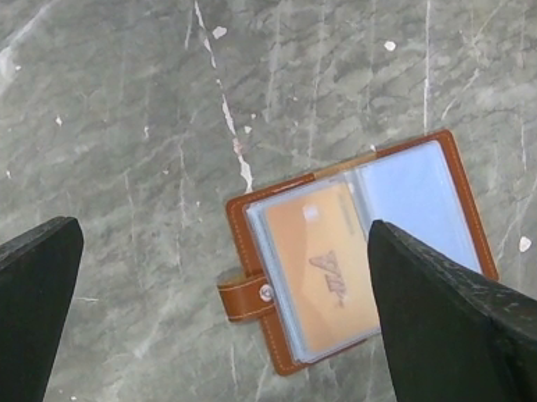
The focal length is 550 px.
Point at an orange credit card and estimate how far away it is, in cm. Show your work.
Position in the image: (316, 231)
Edge pixels: (304, 194), (349, 342)
Span in the image = sqrt((349 - 304)^2 + (342 - 194)^2) = 155 px
Real span: about 8.8 cm
Depth = focal length * real span / span in the image = 550 * 8.8 / 155 = 31.2 cm
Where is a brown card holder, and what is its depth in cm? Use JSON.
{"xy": [248, 298], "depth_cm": 29.7}
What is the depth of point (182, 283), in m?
0.304
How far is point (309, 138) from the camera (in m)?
0.331
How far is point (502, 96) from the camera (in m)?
0.370
